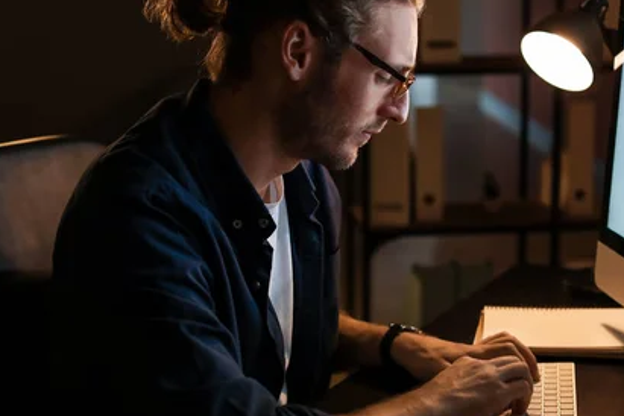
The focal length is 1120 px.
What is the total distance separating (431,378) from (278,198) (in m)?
0.34

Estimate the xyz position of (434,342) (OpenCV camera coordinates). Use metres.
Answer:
(0.17, 0.18, 1.50)

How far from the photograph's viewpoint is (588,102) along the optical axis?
3.23m

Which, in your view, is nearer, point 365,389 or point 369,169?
point 365,389

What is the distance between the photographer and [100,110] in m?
3.32

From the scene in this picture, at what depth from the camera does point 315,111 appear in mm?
1399

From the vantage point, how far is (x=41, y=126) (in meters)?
3.33

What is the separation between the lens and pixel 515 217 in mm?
3276

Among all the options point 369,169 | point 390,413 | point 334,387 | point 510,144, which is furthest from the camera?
point 510,144

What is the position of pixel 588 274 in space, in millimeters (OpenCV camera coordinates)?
(463, 111, 1874)

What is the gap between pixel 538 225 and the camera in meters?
3.25

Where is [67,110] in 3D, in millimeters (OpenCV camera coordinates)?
(-723, -290, 3310)

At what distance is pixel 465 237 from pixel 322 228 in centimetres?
327

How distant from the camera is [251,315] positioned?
1381 millimetres

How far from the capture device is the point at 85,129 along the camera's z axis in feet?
10.9

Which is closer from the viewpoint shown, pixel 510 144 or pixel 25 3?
pixel 25 3

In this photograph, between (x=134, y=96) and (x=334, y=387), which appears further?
(x=134, y=96)

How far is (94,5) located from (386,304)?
4.92 feet

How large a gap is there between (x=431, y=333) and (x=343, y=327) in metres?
0.13

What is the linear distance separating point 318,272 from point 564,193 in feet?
6.07

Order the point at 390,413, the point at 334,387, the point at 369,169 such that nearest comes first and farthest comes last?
the point at 390,413 → the point at 334,387 → the point at 369,169

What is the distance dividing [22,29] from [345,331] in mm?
1967

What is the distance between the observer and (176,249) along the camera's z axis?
4.04 feet
